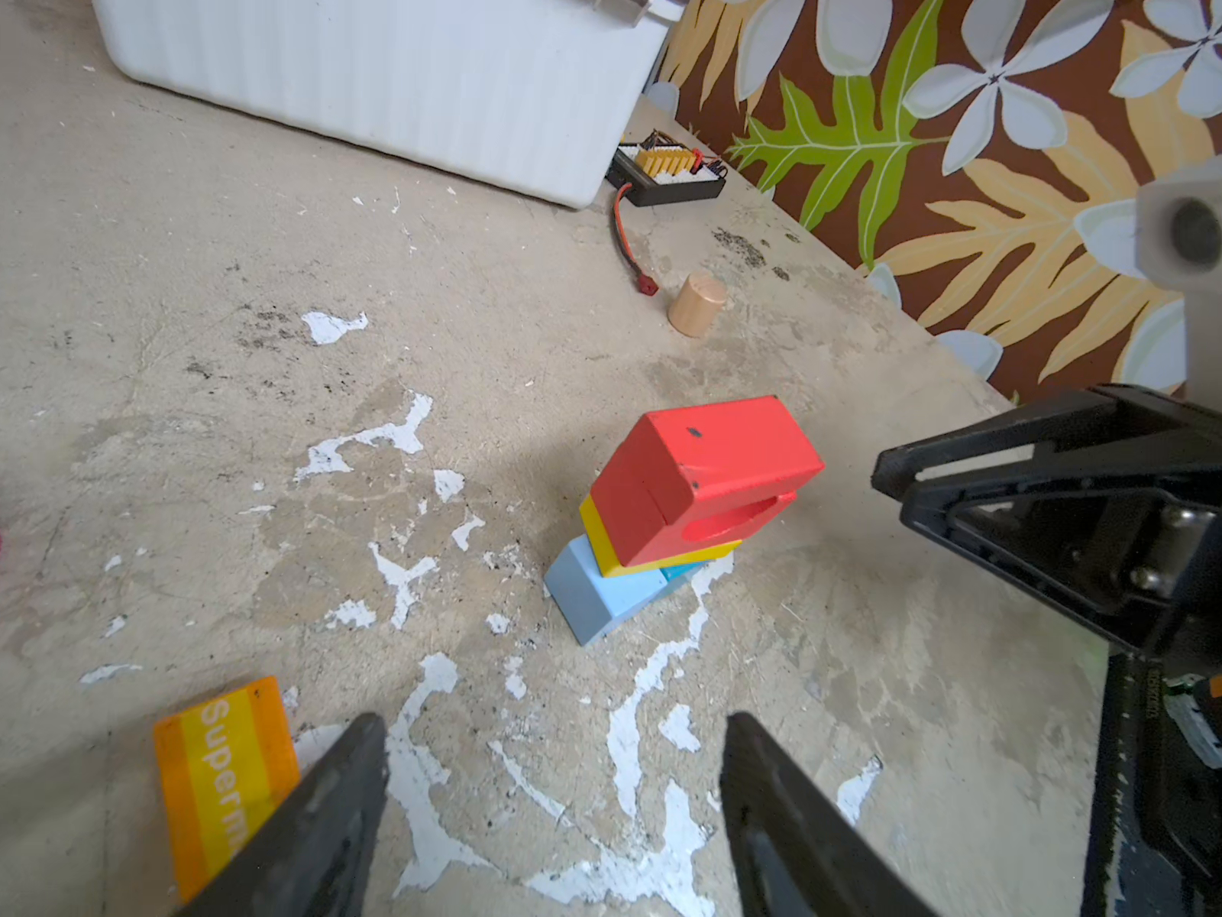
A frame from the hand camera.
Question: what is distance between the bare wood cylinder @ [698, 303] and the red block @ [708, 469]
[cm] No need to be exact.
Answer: 22 cm

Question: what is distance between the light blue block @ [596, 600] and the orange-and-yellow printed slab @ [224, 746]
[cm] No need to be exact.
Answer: 11 cm

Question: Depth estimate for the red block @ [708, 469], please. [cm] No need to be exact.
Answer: 15 cm

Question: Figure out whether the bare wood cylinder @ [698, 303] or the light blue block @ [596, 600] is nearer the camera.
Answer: The light blue block

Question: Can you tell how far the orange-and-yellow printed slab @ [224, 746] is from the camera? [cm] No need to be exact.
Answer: 13 cm

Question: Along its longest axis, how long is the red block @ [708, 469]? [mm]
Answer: 73 mm

